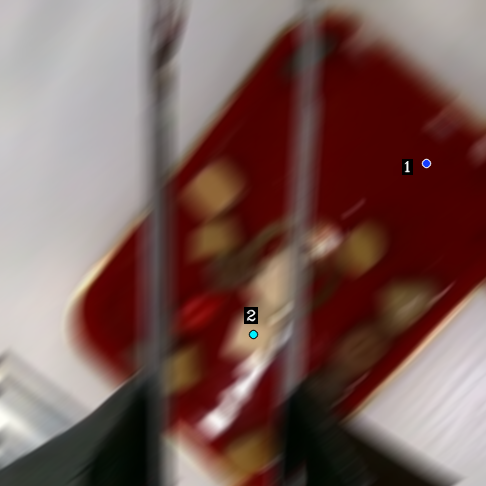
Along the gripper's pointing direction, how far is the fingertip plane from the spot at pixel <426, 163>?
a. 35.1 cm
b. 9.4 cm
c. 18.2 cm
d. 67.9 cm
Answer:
c. 18.2 cm
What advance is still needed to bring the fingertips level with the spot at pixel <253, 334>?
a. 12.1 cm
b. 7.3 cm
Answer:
a. 12.1 cm
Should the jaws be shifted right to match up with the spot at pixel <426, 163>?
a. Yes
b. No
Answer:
a. Yes
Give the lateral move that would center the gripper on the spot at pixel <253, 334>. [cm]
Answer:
Right: 1.5 cm
